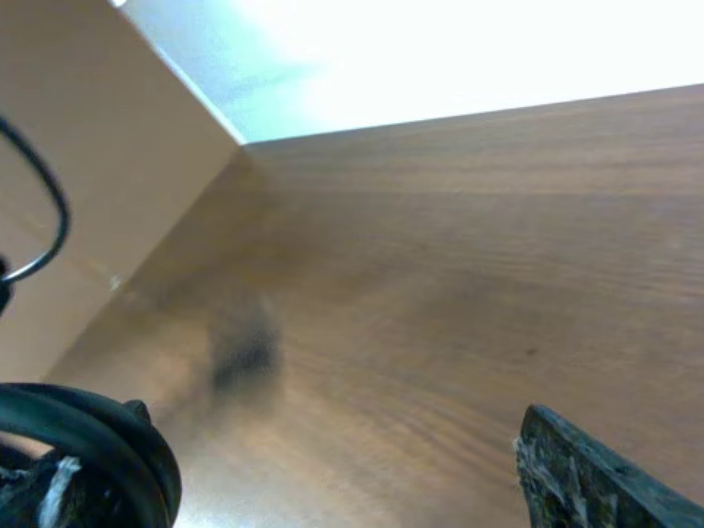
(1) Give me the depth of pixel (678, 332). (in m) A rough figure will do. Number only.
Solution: 0.33
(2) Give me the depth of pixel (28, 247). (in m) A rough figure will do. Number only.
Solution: 0.85
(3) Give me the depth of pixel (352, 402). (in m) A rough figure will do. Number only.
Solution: 0.45
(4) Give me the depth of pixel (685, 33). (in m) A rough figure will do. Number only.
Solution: 0.43
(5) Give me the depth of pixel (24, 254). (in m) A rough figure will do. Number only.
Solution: 0.84
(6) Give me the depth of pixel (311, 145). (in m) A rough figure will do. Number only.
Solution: 0.88
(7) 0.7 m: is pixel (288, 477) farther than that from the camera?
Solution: No
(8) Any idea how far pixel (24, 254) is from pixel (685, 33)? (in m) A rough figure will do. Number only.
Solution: 1.00
